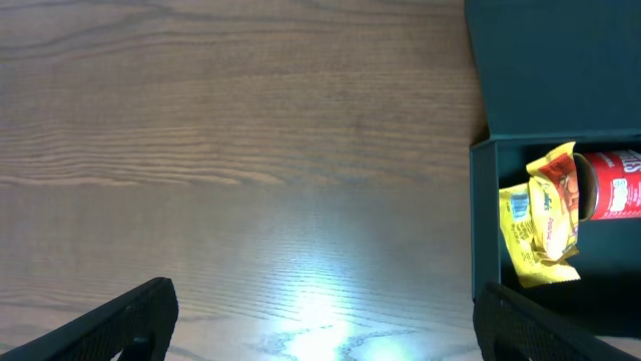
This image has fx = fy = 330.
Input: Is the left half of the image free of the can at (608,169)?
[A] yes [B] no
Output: A
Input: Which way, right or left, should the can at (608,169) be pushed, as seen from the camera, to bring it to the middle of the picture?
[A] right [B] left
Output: B
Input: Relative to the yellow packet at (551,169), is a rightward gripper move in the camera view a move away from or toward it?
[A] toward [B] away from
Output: A
